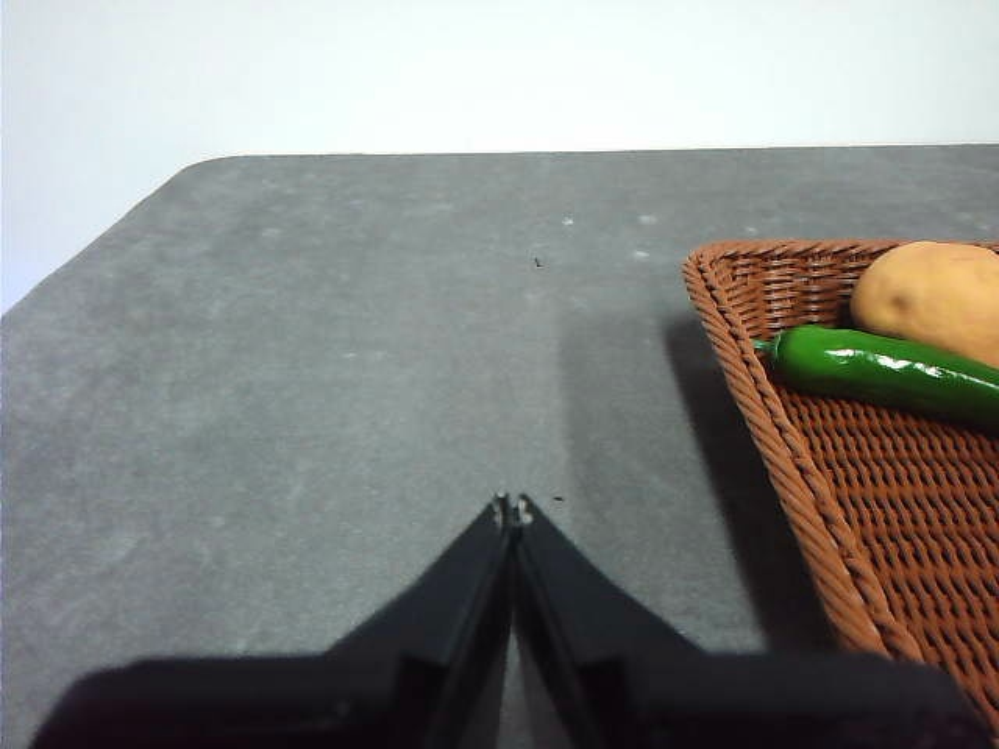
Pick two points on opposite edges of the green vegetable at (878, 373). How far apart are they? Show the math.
Actual size: about 3.1 cm
Endpoints: (873, 401), (887, 337)
Apparent size = sqrt((887 - 873)^2 + (401 - 337)^2) = 66 px
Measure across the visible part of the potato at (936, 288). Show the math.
Actual size: about 5.0 cm
Endpoints: (922, 341), (949, 244)
Apparent size = sqrt((949 - 922)^2 + (341 - 244)^2) = 101 px
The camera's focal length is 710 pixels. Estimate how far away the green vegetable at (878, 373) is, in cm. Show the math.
Depth = focal length * actual size / apparent size = 710 * 3.1 / 66 = 33.3 cm
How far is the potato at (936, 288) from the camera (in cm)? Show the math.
Depth = focal length * actual size / apparent size = 710 * 5.0 / 101 = 35.1 cm
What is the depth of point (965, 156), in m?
0.721
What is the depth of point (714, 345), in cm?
30.4
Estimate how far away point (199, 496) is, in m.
0.313
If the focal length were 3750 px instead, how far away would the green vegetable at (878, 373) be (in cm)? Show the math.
Depth = focal length * actual size / apparent size = 3750 * 3.1 / 66 = 176.1 cm
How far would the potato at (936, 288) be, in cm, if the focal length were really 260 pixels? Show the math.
Depth = focal length * actual size / apparent size = 260 * 5.0 / 101 = 12.9 cm
